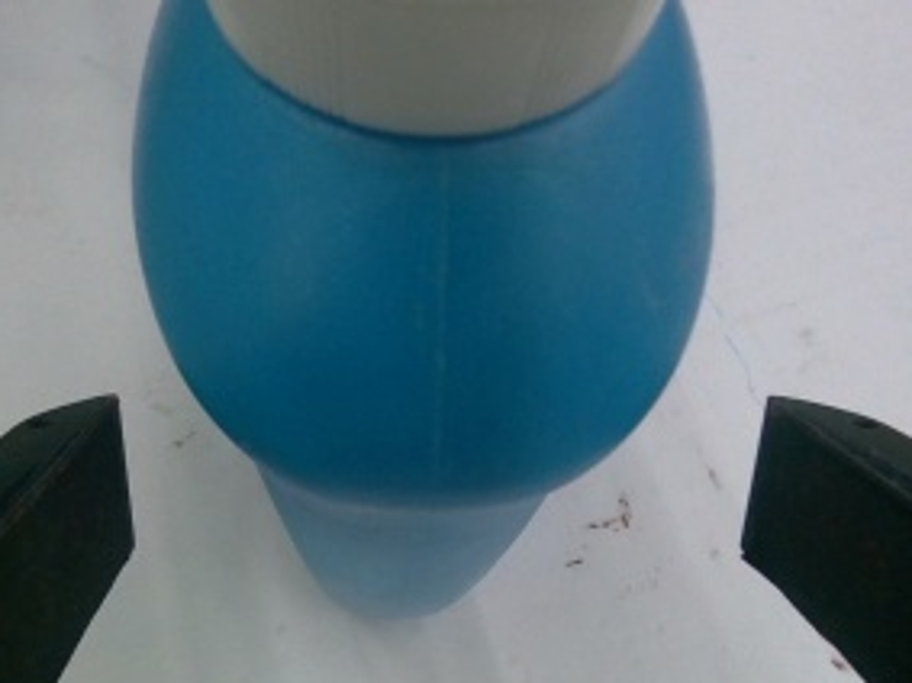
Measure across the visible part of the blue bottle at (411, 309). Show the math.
True span ≈ 4.5 cm
Opposite edges: (156, 309), (697, 309)
Span in the image = 697 − 156 = 541 px
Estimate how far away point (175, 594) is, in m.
0.202
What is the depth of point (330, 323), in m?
0.050
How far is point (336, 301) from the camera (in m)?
0.050
